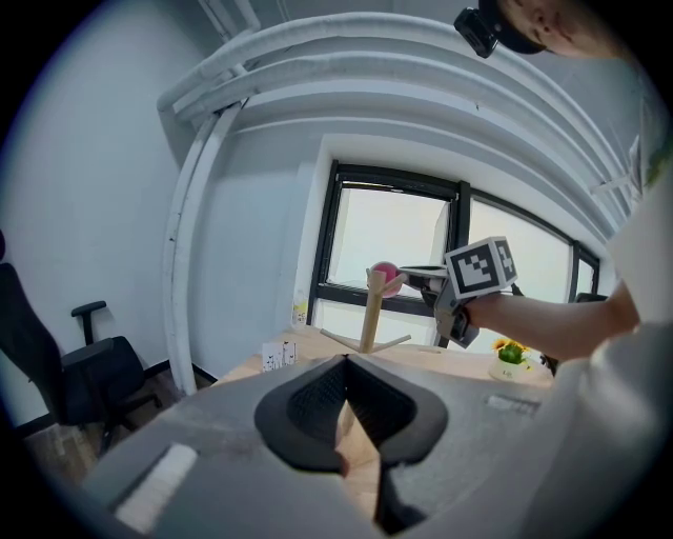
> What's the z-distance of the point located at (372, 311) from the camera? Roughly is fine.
Approximately 22 centimeters.
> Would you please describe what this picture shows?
A fisheye view of a pale-walled room shows a person using a device with black-and-white square markers near a pink round object by a wooden stand, with windows behind and black gripper jaws in the foreground.
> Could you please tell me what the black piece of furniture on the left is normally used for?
It is normally used for sitting on, such as when working at a desk.
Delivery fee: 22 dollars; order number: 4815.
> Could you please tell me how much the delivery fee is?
22 dollars
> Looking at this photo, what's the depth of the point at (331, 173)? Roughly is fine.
Approximately 97 centimeters.
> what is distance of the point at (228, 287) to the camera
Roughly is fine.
Approximately 84 centimeters.
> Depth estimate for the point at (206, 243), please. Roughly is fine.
Approximately 88 centimeters.
